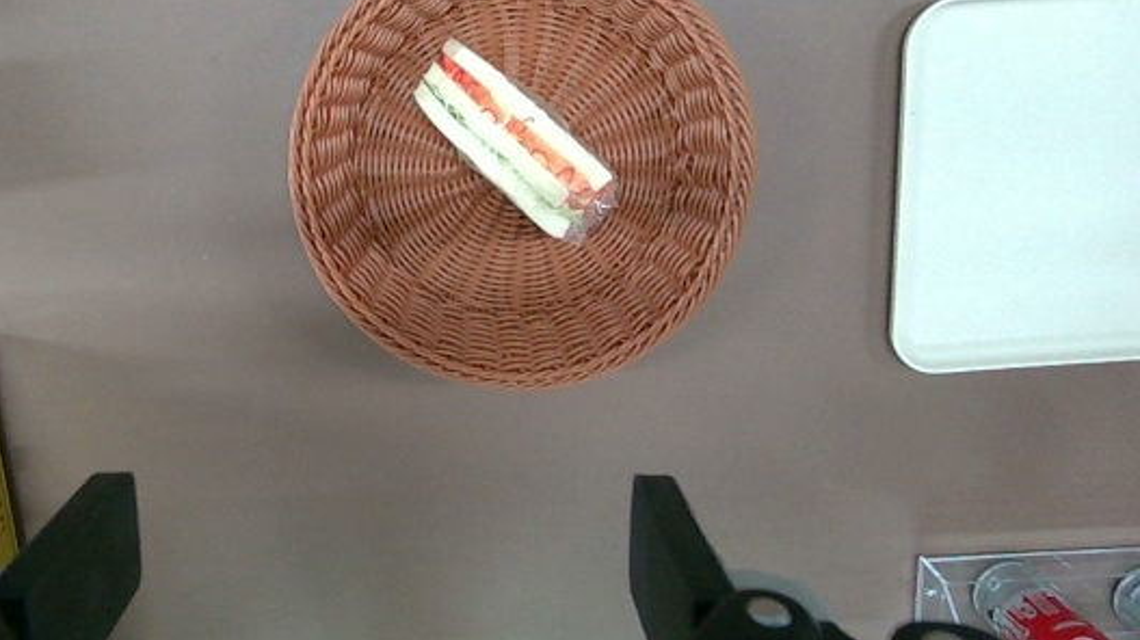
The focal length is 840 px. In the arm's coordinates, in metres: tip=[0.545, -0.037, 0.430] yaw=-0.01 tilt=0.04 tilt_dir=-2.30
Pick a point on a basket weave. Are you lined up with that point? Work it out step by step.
Basket weave: pixel (427, 256)
Where the gripper would land: (446, 178)
Offset right in the image ≈ -0.014 m
Offset up in the image ≈ -0.055 m
Image right, in the arm's axes = (cos(yaw), sin(yaw)) = (cos(-0.01), sin(-0.01)) = (1.000, -0.010)
Image up, in the arm's axes = (-sin(yaw), cos(yaw)) = (0.010, 1.000)
Move = offset right × image right + offset up × image up = -0.014 × (1.000, -0.010) + (-0.055) × (0.010, 1.000) = (-0.015, -0.055) m
Goal = tip + move = (0.545, -0.037) + (-0.015, -0.055) = (0.530, -0.092) m
Distance to move = √((-0.015)² + (-0.055)²) = 0.057 m
Lined up (within 0.02 m)? 0.057 ≥ 0.02, so no
